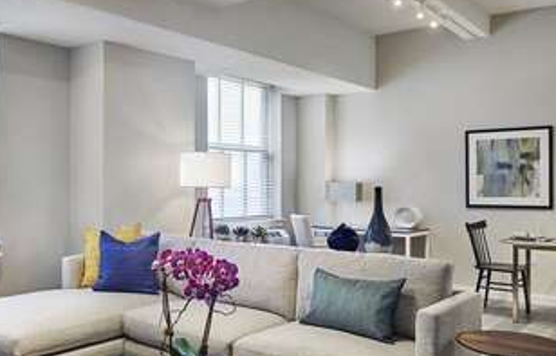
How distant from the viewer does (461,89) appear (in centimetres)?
657

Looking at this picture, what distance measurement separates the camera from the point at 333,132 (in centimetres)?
759

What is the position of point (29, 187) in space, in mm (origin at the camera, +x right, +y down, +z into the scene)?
(-2007, 74, 4692)

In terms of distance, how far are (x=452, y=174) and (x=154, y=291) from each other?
12.9ft

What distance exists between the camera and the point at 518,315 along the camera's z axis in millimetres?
5454

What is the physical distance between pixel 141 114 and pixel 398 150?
331 cm

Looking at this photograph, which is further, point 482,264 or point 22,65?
point 482,264

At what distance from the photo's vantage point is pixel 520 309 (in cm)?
577

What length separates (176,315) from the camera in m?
3.53

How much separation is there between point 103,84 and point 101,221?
1120 millimetres

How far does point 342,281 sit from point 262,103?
14.6 ft

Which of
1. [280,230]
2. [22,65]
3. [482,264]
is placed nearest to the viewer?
[22,65]

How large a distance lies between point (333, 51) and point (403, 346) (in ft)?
13.6

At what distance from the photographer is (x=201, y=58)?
17.8 ft

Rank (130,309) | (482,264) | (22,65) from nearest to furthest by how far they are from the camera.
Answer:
(130,309) < (22,65) < (482,264)

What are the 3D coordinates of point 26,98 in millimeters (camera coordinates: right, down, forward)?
(-2016, -635, 4646)

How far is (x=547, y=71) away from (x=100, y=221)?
466 cm

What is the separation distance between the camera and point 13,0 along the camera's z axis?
3.69 metres

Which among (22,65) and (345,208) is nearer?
(22,65)

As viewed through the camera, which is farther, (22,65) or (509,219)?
(509,219)

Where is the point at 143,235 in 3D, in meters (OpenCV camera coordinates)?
(-1.09, 0.47, 4.69)

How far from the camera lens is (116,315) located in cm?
365

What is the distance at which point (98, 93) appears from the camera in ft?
15.6
